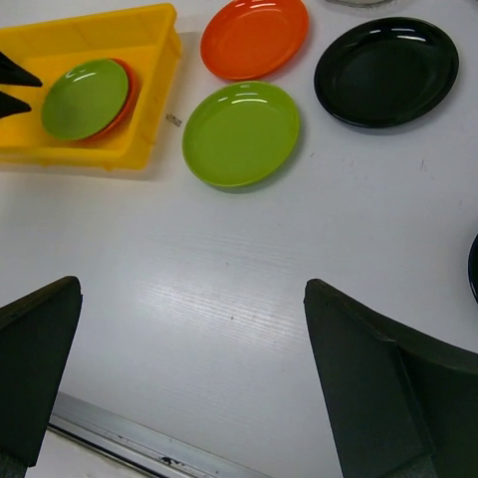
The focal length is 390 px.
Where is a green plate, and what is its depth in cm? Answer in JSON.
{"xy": [242, 131], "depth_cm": 49.8}
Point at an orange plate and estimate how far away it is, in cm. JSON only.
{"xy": [253, 35], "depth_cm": 54.1}
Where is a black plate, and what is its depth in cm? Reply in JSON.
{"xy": [388, 70], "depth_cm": 45.0}
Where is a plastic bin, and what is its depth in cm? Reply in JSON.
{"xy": [135, 35], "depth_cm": 60.2}
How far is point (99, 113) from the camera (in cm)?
58.3
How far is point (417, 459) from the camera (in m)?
0.07
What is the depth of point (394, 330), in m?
0.09
